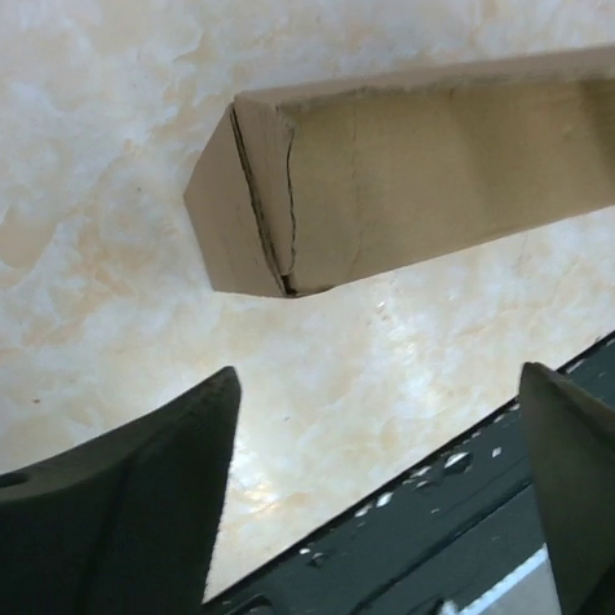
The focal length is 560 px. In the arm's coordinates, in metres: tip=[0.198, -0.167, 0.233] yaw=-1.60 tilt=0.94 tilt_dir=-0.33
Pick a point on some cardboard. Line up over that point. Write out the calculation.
Cardboard: at (367, 175)
Spot straight below the gripper: (249, 339)
Error right in the picture ≈ 0.005 m
Error up in the picture ≈ 0.061 m
Picture right, in the arm's axes = (cos(yaw), sin(yaw)) = (cos(-1.60), sin(-1.60)) = (-0.029, -1.000)
Picture up, in the arm's axes = (-sin(yaw), cos(yaw)) = (1.000, -0.029)
Move = error right · picture right + error up · picture up = 0.005 · (-0.029, -1.000) + 0.061 · (1.000, -0.029) = (0.061, -0.007) m
Goal = tip + move = (0.198, -0.167) + (0.061, -0.007) = (0.259, -0.174) m
Length of the move = √(0.061² + (-0.007)²) = 0.061 m
Already lined up (within 0.02 m)? 0.061 ≥ 0.02, so no
